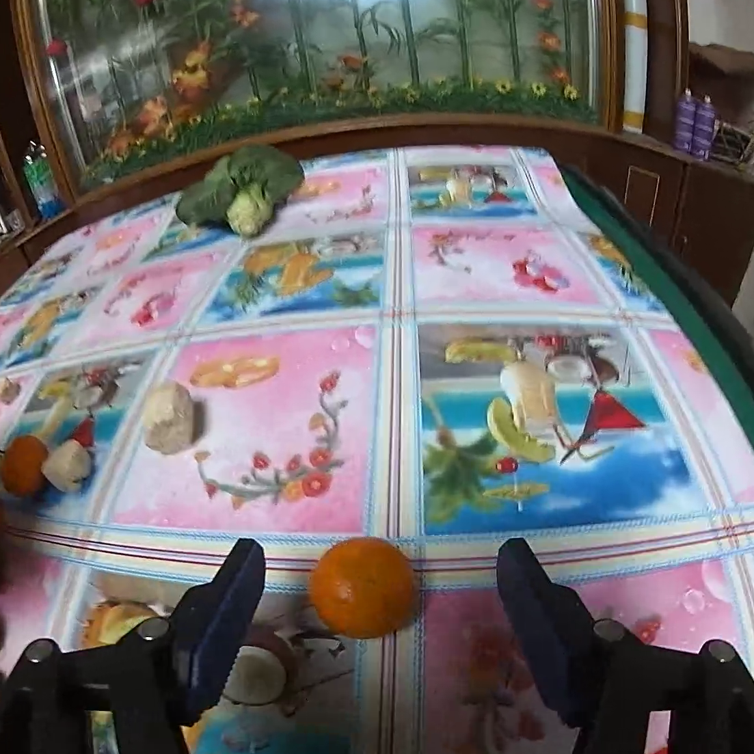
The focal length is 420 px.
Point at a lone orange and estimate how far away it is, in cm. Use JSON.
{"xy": [363, 588], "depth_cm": 11.2}
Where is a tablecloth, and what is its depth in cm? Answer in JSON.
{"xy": [520, 277], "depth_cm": 25.7}
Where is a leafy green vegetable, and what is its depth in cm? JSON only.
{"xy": [243, 184], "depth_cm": 33.2}
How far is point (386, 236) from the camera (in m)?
0.314
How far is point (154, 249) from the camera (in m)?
0.377
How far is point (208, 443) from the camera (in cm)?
18.4
